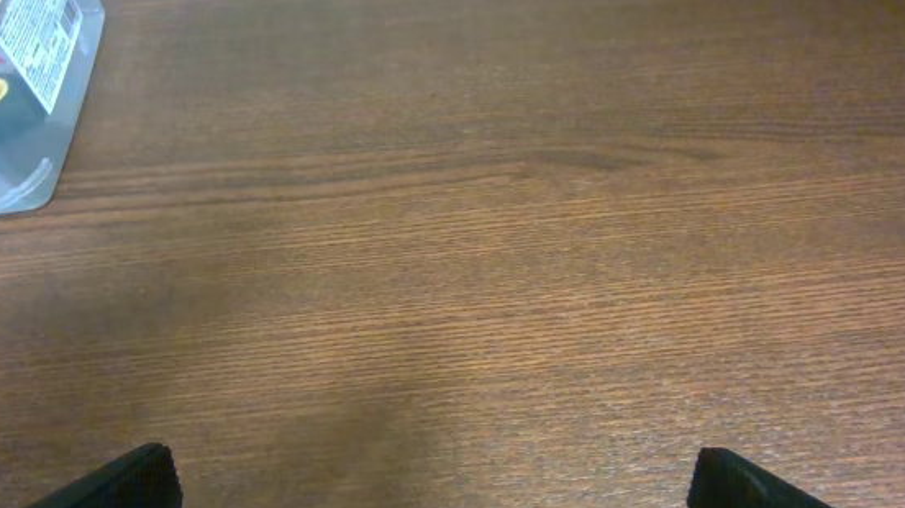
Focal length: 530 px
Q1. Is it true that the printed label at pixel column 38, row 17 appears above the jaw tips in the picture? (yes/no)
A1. Yes.

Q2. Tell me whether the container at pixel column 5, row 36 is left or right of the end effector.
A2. Left, I think.

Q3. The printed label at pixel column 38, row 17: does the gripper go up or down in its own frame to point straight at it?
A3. It's up.

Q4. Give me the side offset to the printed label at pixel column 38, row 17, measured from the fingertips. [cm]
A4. Maybe 18.8 cm left.

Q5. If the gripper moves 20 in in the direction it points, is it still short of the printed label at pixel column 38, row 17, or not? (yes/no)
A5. no

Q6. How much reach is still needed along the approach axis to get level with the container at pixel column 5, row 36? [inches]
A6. Roughly 6.7 in.

